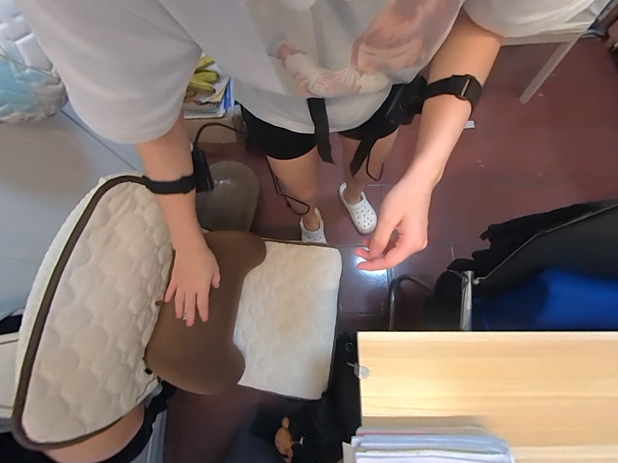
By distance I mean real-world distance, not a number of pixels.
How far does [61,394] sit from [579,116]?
2.438 meters

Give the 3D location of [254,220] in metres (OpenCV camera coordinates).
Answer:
(-0.255, -0.051, 1.304)

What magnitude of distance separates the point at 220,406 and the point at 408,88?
4.019 ft

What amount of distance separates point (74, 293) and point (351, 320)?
100.3 cm

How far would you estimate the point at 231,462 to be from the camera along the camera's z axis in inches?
35.20

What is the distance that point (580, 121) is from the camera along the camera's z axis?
160.7cm

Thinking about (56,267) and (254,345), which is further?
(254,345)

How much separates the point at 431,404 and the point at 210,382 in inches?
18.06

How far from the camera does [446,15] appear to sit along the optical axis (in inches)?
10.27

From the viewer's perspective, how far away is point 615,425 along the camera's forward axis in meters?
0.463

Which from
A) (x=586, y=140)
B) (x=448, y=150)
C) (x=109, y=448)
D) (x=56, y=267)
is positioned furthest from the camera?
(x=586, y=140)

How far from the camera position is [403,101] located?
0.372 meters

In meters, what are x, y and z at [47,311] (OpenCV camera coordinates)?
(-0.386, 0.118, 0.413)

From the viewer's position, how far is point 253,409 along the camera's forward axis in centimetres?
105.7

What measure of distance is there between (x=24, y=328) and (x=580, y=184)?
7.429 ft

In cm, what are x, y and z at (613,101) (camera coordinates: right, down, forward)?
(168.2, -72.0, 154.2)

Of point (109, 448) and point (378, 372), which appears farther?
point (109, 448)

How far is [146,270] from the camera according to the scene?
53.3cm

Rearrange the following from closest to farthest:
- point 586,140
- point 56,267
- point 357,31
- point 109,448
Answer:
point 357,31 → point 56,267 → point 109,448 → point 586,140

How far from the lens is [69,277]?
436mm

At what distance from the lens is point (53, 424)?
39.0cm

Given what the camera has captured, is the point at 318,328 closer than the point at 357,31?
No

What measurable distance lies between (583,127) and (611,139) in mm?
146
